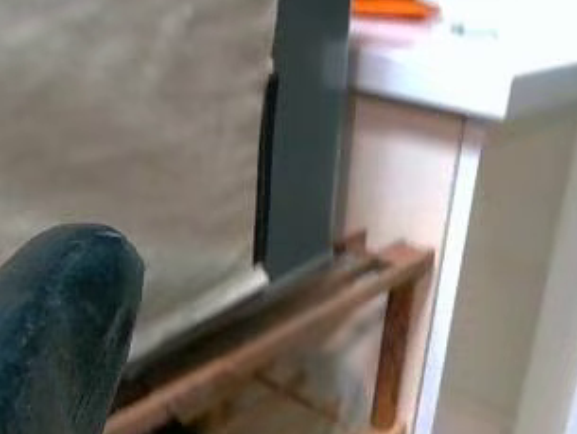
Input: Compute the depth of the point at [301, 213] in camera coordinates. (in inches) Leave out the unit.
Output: 20.5
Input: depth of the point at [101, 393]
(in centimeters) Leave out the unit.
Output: 9.2
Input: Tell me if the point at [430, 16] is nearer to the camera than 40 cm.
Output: no
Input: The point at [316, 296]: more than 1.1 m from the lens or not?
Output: no
